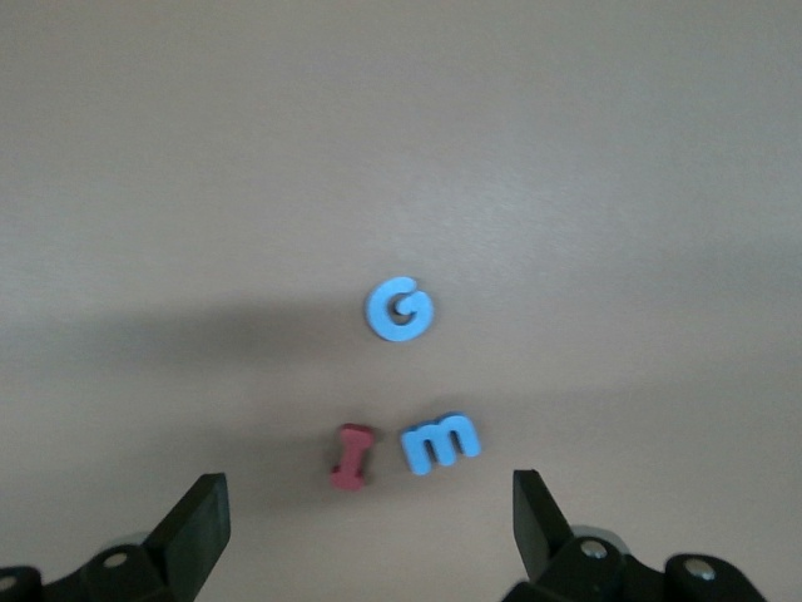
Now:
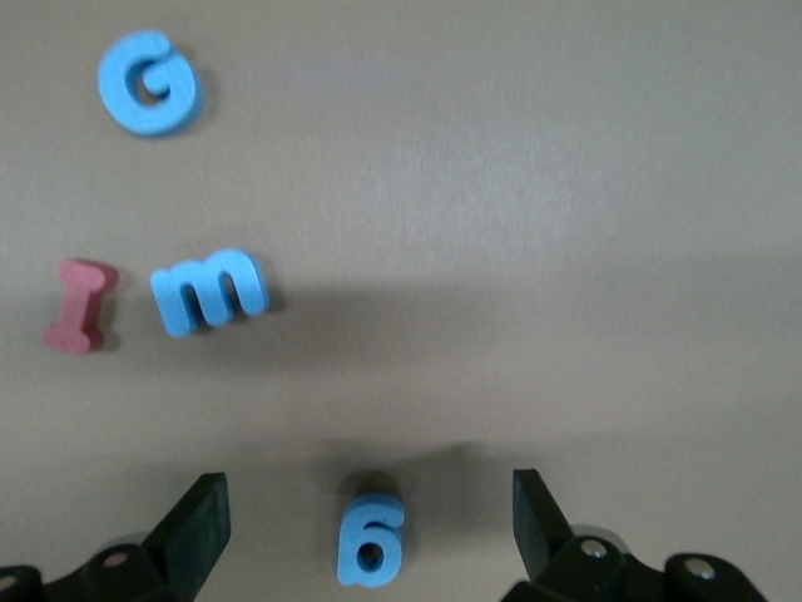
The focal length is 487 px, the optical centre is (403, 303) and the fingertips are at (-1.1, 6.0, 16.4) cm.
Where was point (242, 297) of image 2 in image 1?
[464, 446]
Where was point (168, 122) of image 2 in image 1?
[413, 333]
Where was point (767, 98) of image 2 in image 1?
out of view
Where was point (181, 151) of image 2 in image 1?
[416, 348]
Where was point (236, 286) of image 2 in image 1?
[459, 439]
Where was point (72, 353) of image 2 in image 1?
[347, 489]
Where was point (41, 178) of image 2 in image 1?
[324, 371]
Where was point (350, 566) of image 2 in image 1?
out of view
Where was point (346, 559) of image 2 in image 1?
out of view
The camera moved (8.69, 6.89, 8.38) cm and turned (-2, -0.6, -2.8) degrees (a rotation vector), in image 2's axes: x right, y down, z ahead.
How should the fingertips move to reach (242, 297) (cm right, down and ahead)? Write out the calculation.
In image 1: (464, 446)
Lens distortion: small
Corrected for the turn = (464, 446) rotated by (2, 0.6, 2.8) degrees = (462, 431)
Parallax in x = 462 - 242 = 220 px
Pixels from centre = 462 - 403 = 59 px
Depth = (focal length * move right - pixels from centre * move ahead) / parallax = (487 * 8.69 - 59 * 8.38) / 220 = (4232.03 - 494.42) / 220 = 3737.61 / 220 = 17.0 cm
Right of the camera = (x - centre x) * depth / focal length = (242 - 403) * 17.0 / 487 = -5.6 cm
Down from the camera = (y - centre y) * depth / focal length = (297 - 303) * 17.0 / 487 = -0.2 cm
Offset = (right, down, depth) - fingertips = (-5.6, -0.2, 17.0) - (-1.1, 6.0, 16.4) = (-4.5, -6.2, 0.6) cm
Between the fingers? no
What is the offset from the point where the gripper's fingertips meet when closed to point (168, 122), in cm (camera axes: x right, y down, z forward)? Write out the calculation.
In image 1: (413, 333)
Lens distortion: small
Corrected for the turn = (413, 333) rotated by (2, 0.6, 2.8) degrees = (417, 317)
Parallax in x = 417 - 168 = 249 px
Pixels from centre = 417 - 403 = 14 px
Depth = (focal length * move right - pixels from centre * move ahead) / parallax = (487 * 8.69 - 14 * 8.38) / 249 = (4232.03 - 117.32) / 249 = 4114.71 / 249 = 16.5 cm
Right of the camera ≈ -8.1 cm
Down from the camera ≈ -6.2 cm
Offset = (right, down, depth) - fingertips = (-8.1, -6.2, 16.5) - (-1.1, 6.0, 16.4) = (-7.0, -12.2, 0.1) cm
Between the fingers? no
